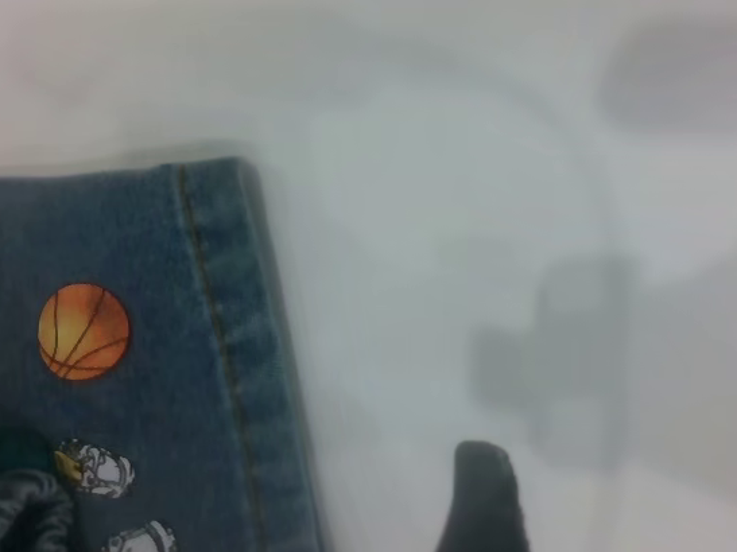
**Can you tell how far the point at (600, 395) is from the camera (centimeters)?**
23.8 cm

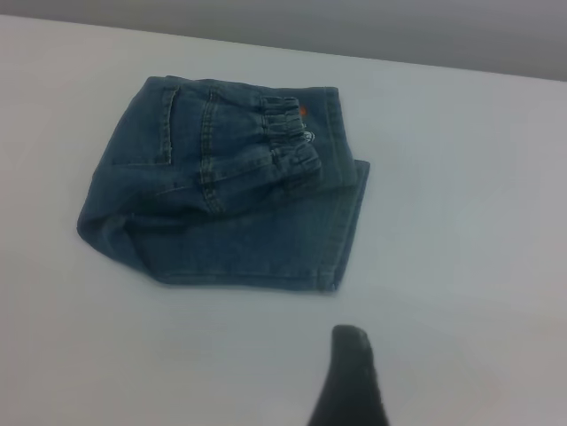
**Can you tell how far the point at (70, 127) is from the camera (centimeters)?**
65.4 cm

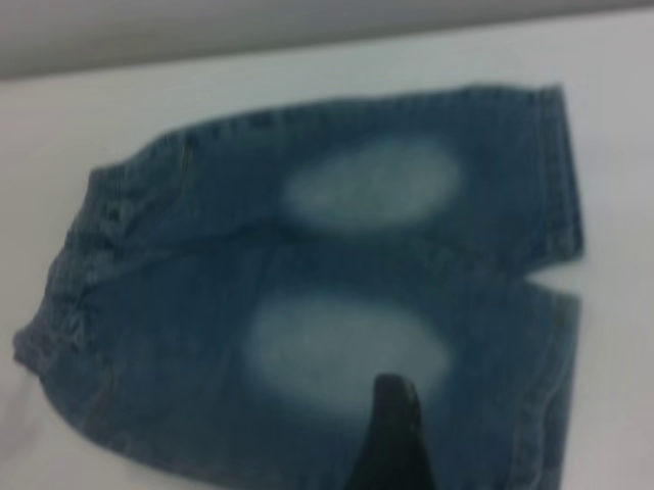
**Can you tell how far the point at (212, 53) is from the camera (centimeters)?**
82.7 cm

